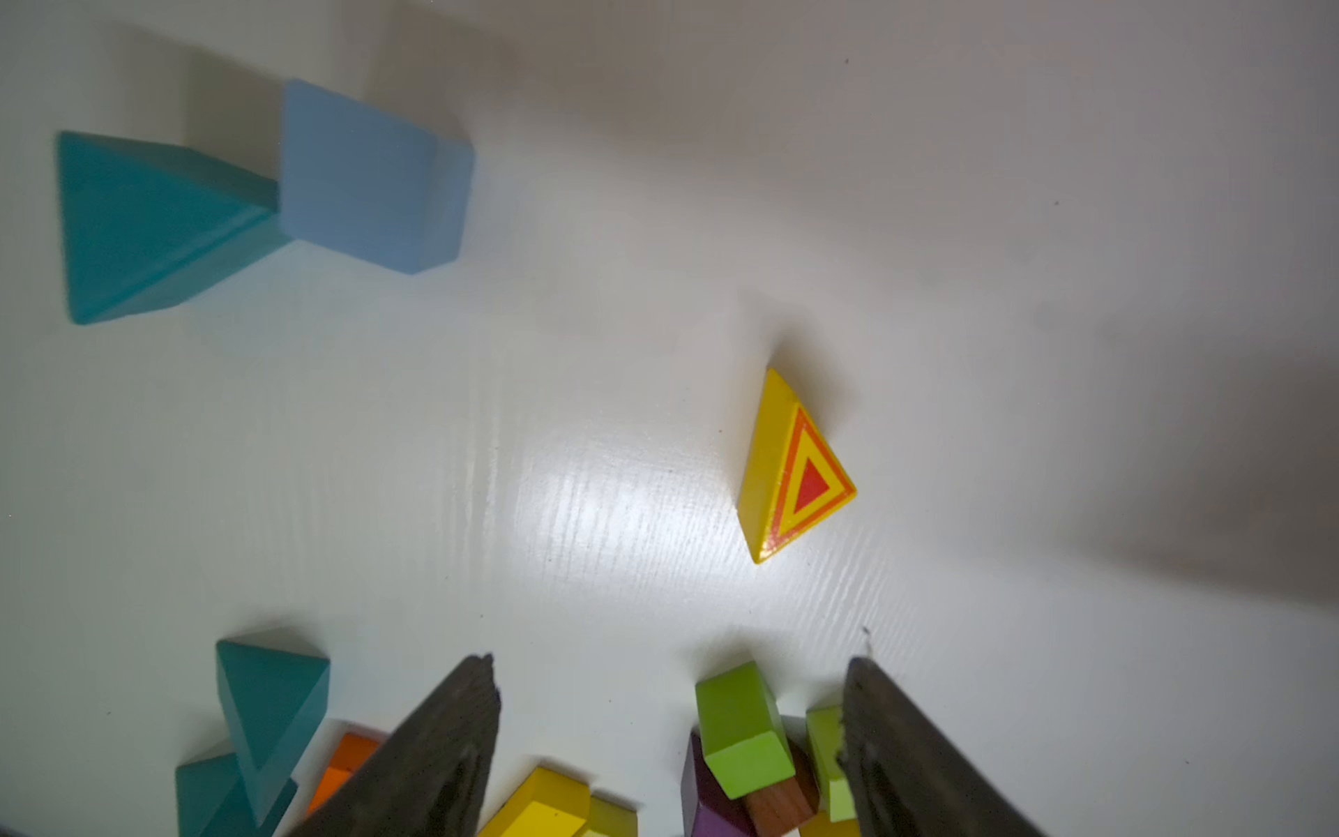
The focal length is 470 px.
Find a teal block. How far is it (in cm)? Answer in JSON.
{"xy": [169, 219], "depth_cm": 10.1}
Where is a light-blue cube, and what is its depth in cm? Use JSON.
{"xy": [374, 178], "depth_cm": 10.1}
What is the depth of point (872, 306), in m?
0.149
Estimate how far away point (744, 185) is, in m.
0.133
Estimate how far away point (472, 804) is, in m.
0.085
